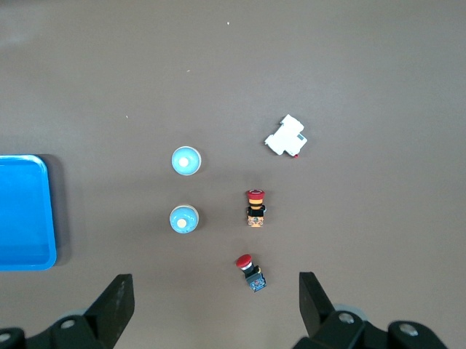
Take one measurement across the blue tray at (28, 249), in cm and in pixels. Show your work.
Actual size ~ 26.3 cm
Edge pixels: (28, 155), (28, 270)
Apparent size = 270 - 155 = 115 px
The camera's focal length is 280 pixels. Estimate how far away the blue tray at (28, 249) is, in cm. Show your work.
Depth = focal length * actual size / apparent size = 280 * 26.3 / 115 = 64.0 cm
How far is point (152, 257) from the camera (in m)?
0.66
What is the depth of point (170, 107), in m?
0.61
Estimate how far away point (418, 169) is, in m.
0.61
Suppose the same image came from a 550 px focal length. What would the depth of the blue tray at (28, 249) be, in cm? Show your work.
Depth = focal length * actual size / apparent size = 550 * 26.3 / 115 = 125.8 cm
